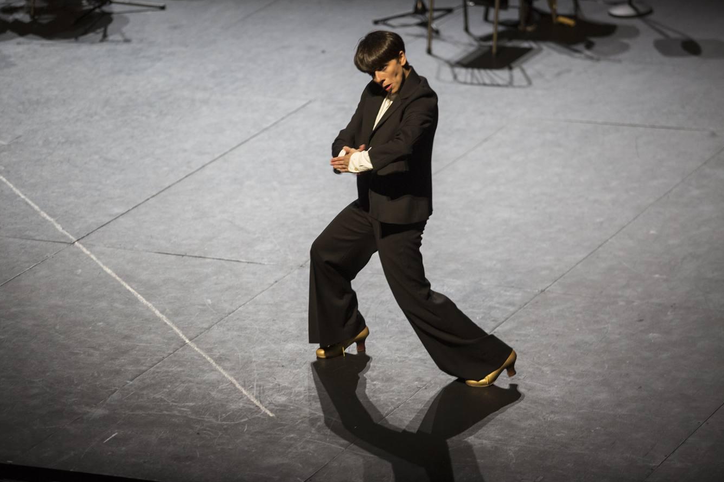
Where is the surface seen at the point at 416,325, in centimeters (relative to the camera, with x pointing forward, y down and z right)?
(879, 40, 26)

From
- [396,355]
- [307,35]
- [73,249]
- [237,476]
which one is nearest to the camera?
[237,476]

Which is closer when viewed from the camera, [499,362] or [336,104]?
[499,362]

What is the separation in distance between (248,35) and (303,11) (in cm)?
149

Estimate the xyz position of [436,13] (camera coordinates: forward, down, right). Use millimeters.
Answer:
(21109, -2593, 847)

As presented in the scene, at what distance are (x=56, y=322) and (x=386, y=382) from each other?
222 centimetres

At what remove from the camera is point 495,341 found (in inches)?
353

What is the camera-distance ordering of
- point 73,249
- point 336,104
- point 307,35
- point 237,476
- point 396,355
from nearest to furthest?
point 237,476, point 396,355, point 73,249, point 336,104, point 307,35

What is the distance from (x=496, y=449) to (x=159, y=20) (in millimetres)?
13744

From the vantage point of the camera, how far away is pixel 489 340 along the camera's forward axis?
8.92 metres

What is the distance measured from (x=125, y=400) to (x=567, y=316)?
8.58 ft

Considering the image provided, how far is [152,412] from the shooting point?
29.5 feet

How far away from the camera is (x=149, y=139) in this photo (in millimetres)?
15413

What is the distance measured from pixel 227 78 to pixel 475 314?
7.91 metres

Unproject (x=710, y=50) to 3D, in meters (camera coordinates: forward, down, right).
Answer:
(17.78, -1.83, 3.35)

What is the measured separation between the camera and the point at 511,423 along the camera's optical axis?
8.69 metres

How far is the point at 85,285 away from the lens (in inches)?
446

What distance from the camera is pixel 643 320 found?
1020 cm

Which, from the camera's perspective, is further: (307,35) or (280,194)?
(307,35)

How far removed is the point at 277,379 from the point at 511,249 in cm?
280

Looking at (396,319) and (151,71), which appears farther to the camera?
(151,71)

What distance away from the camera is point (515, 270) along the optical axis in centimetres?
1133

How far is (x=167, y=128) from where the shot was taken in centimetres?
1580
